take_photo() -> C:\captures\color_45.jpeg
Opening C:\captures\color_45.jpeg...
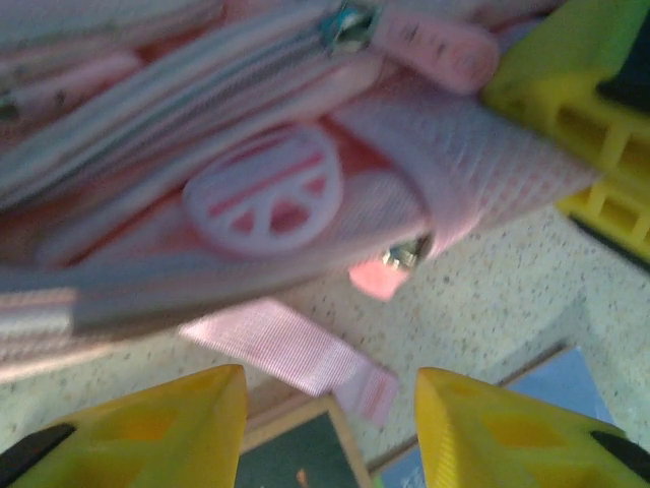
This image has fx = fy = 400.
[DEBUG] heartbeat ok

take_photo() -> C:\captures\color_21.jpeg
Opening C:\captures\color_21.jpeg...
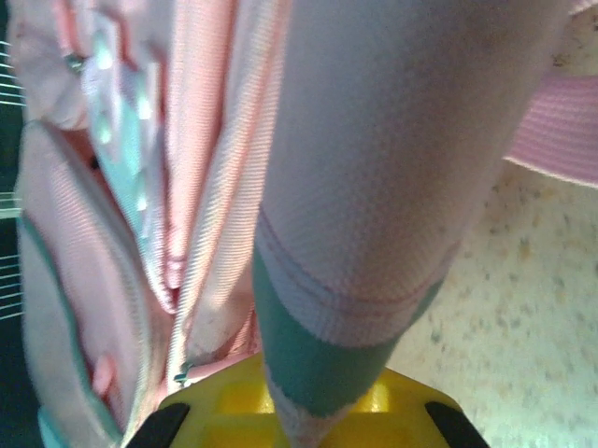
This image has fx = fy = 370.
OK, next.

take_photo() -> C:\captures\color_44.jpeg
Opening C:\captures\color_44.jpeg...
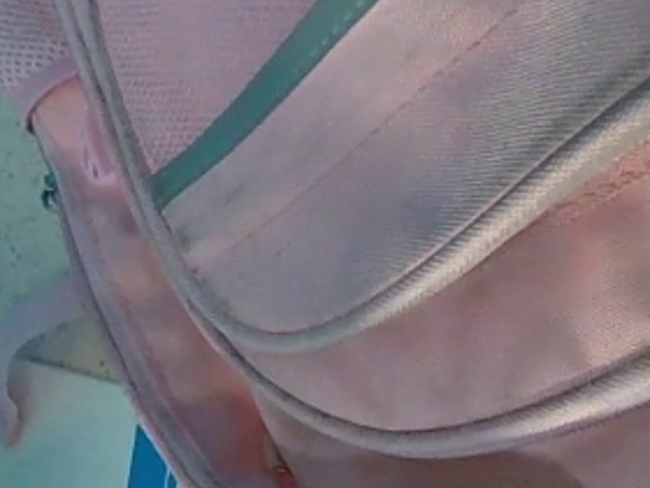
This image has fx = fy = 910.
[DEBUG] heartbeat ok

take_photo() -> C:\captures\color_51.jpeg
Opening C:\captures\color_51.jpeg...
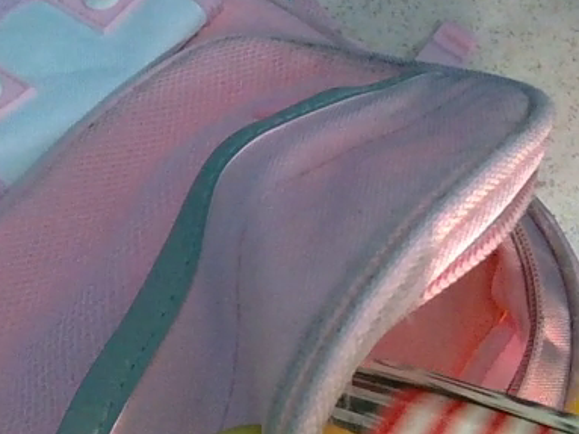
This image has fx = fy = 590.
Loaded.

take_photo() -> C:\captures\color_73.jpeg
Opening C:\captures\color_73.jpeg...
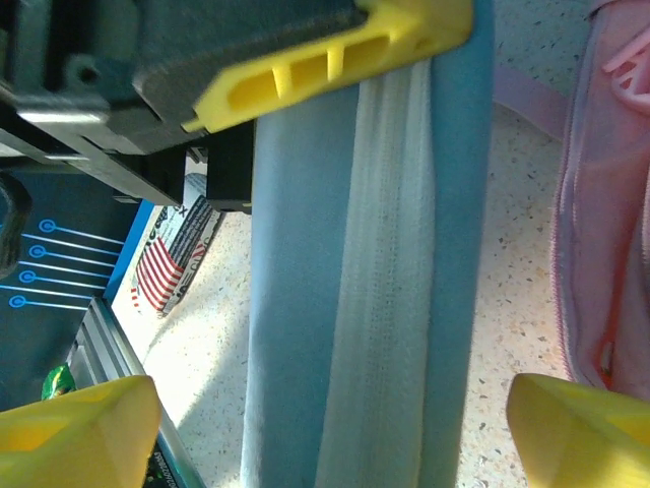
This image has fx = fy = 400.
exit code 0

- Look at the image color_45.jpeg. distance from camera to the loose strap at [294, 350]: 185 mm.
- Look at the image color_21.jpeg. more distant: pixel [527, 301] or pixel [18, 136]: Pixel [18, 136].
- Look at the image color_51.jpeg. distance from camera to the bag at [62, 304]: 157 mm.
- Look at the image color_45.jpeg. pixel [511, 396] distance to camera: 74 mm.
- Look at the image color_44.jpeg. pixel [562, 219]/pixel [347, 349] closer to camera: Pixel [562, 219].
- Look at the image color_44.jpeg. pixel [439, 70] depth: 158 mm.
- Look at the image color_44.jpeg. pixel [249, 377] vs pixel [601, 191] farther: Pixel [249, 377].
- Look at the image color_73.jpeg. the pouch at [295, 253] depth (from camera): 92 mm.
